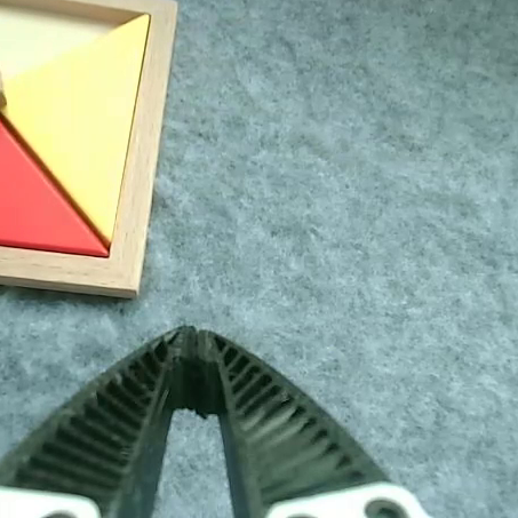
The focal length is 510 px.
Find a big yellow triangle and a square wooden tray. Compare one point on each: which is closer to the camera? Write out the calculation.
Big yellow triangle: pixel (71, 105), depth ≈ 17.8 cm
Square wooden tray: pixel (65, 12), depth ≈ 20.0 cm
Compare the depths: 17.8 < 20.0
Answer: big yellow triangle
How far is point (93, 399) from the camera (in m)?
0.097
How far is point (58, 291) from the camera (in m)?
0.161
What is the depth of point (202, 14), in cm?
21.7
